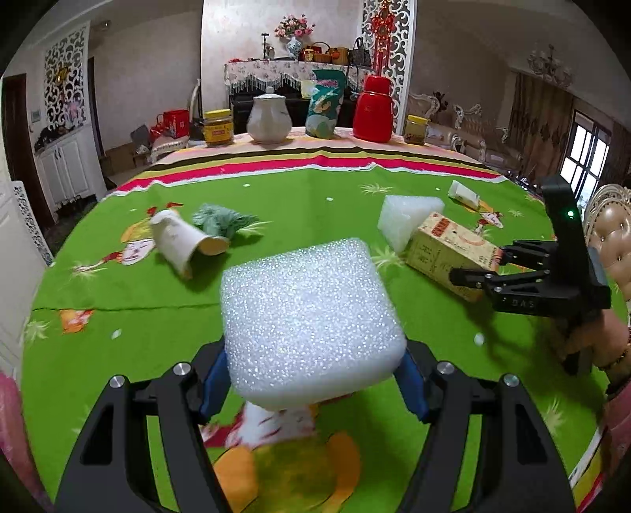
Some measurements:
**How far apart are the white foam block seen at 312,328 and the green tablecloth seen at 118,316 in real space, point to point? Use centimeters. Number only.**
22.0

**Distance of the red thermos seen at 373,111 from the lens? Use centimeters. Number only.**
67.2

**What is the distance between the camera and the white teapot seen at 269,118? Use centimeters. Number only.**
56.3

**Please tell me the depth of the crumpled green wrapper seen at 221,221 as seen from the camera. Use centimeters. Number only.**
26.5

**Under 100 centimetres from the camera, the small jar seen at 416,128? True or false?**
True.

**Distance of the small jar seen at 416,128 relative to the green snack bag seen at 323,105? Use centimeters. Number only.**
35.8

